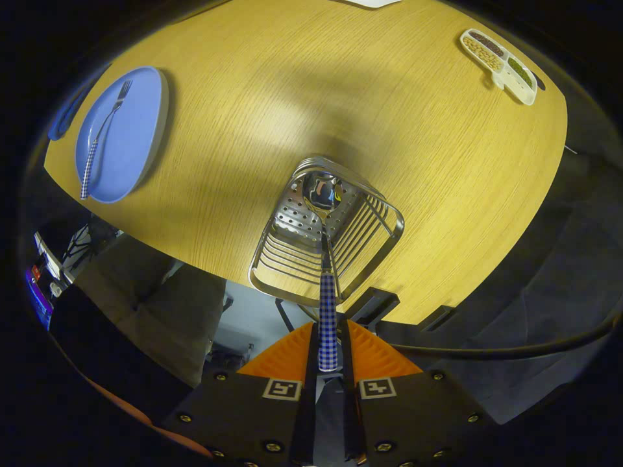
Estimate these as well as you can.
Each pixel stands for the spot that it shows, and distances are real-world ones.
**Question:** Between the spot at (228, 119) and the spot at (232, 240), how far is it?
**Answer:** 160 mm

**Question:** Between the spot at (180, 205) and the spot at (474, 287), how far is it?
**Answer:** 501 mm

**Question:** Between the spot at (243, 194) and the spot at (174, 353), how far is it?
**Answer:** 358 mm

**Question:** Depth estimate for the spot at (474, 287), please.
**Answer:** 307 mm

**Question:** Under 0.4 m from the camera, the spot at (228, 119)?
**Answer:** yes

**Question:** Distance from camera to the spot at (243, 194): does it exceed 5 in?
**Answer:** yes

